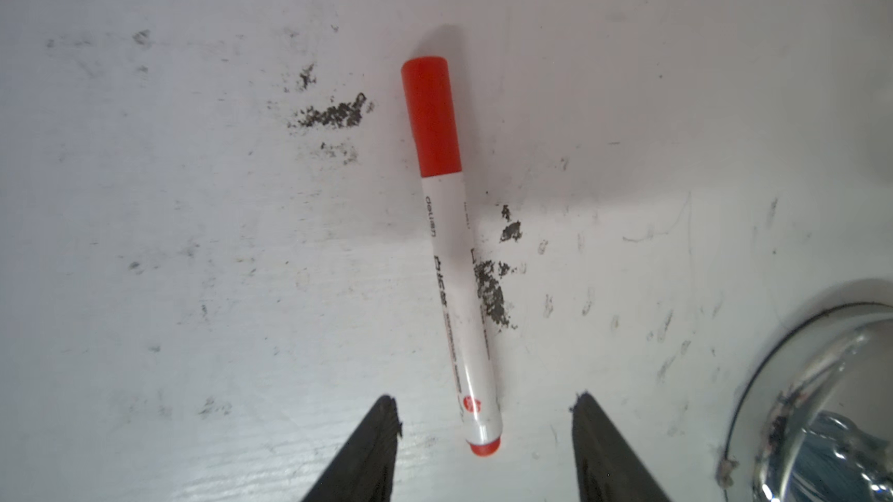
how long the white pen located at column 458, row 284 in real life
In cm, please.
Roughly 14.3 centimeters at its longest.
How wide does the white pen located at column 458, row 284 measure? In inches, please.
That'd be about 0.6 inches.
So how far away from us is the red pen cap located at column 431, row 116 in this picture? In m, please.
About 0.123 meters.
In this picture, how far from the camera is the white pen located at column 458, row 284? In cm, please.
Depth: 13.3 centimeters.
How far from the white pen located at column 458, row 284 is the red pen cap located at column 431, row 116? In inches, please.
About 2.3 inches, straight-line.
